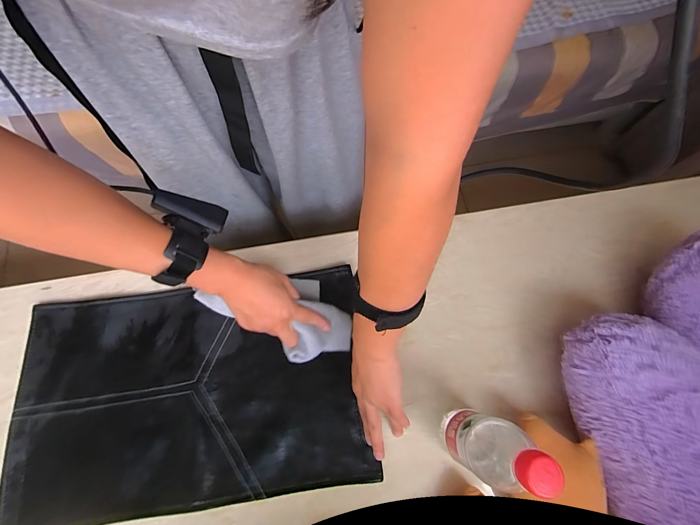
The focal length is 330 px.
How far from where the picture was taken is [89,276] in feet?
1.569

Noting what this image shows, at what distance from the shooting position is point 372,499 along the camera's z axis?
1.287 ft

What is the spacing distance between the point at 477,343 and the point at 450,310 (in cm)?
5.6

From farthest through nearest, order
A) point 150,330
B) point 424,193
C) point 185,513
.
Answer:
point 150,330, point 185,513, point 424,193

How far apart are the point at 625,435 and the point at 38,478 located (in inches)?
26.32

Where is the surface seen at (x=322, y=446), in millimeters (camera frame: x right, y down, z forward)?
(-34, 226, 404)

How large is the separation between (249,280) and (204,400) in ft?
0.582

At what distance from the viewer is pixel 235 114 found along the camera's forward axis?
37.2 cm

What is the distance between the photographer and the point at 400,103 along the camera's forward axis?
0.485 feet

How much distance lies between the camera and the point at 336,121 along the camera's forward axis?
46.6 cm

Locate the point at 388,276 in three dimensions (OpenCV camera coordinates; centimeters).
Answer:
(2.6, 0.9, 22.2)

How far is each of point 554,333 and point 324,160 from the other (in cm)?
41.6

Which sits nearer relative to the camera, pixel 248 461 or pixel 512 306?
pixel 248 461

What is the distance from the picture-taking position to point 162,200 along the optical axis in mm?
324

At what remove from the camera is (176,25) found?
0.650 feet

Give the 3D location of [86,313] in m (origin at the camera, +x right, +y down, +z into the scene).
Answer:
(-0.359, 0.070, 0.448)

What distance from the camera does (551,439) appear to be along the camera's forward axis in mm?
355

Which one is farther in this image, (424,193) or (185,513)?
(185,513)

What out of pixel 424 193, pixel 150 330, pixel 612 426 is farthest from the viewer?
pixel 150 330

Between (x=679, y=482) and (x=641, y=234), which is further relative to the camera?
(x=641, y=234)

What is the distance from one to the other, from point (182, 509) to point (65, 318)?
0.293 meters

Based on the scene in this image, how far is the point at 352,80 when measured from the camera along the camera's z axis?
44.1 cm

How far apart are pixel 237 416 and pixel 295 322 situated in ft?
0.461
